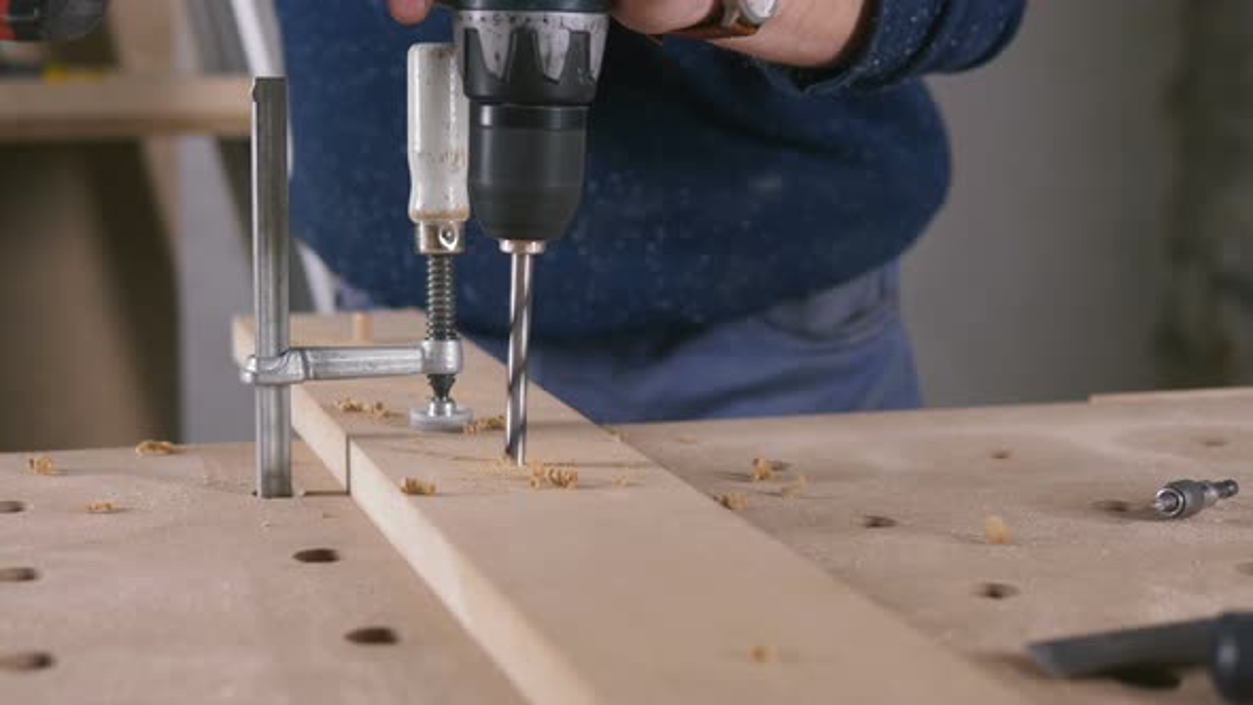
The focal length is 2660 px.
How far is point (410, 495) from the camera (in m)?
1.095
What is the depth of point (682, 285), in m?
1.531
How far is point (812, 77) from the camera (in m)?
1.341
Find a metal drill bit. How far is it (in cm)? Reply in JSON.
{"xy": [519, 342], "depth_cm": 114.0}
